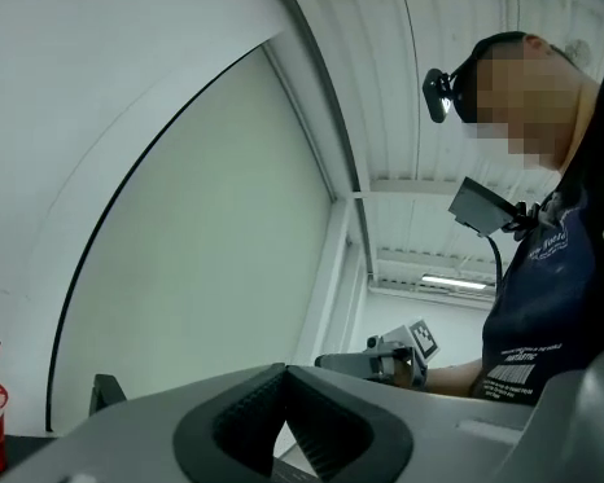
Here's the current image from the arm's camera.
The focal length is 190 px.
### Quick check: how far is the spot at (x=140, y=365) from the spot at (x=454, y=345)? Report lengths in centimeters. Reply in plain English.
Close to 493 cm.

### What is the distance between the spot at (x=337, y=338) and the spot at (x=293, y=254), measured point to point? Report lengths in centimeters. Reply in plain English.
My estimate is 159 cm.

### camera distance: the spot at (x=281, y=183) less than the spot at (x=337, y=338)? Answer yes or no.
Yes

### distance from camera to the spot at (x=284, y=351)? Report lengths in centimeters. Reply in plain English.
Its depth is about 127 cm.

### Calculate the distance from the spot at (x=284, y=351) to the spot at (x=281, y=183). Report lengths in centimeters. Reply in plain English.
Best guess: 116 cm.

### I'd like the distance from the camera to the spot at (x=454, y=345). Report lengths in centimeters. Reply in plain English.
Estimated at 318 cm.

